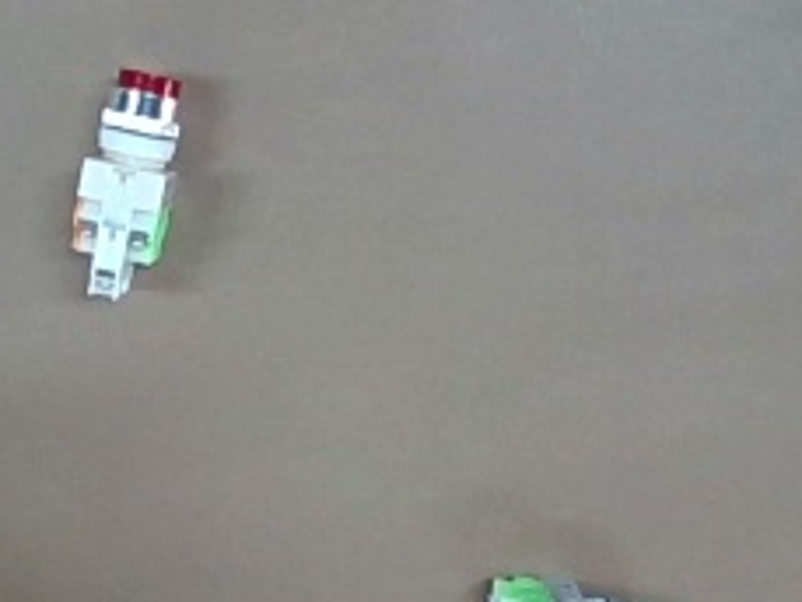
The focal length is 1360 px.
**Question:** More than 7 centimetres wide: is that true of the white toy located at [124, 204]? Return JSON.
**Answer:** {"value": false}

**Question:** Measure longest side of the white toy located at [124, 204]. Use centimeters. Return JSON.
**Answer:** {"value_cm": 8.2}

